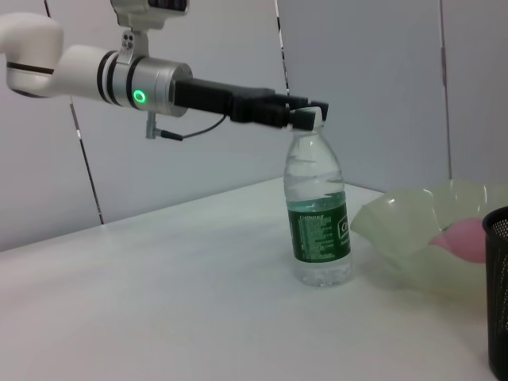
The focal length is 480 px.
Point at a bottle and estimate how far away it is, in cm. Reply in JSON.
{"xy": [313, 174], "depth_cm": 45.2}
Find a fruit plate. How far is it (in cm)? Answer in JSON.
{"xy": [427, 232], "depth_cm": 54.7}
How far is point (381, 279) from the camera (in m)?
0.489
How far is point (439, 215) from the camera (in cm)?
55.9
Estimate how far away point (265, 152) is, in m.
0.958
